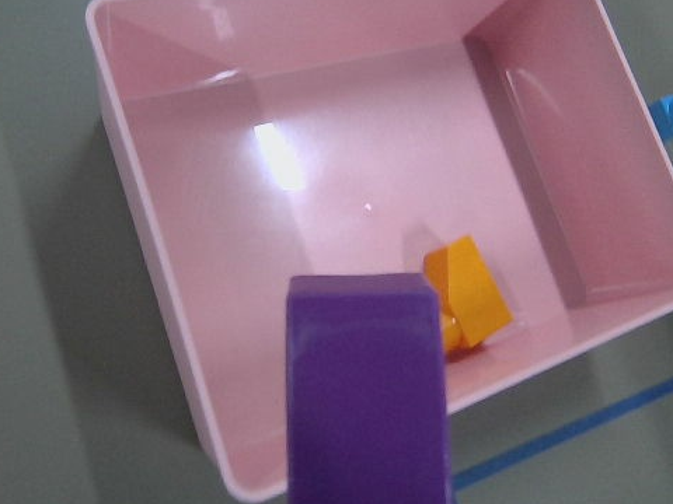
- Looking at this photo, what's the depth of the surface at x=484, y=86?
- 50.7 cm
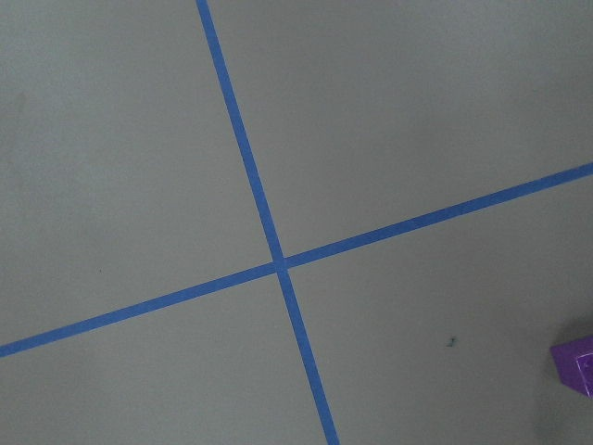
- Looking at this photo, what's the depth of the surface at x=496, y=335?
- 35.9 cm
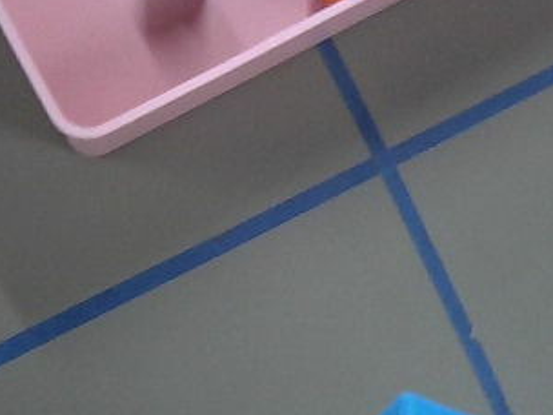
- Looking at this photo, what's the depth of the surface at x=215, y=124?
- 43.0 cm
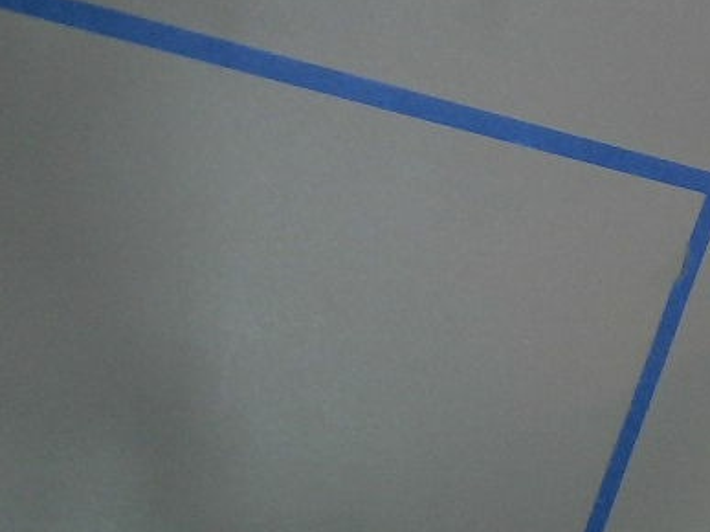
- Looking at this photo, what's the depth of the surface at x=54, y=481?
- 35.8 cm
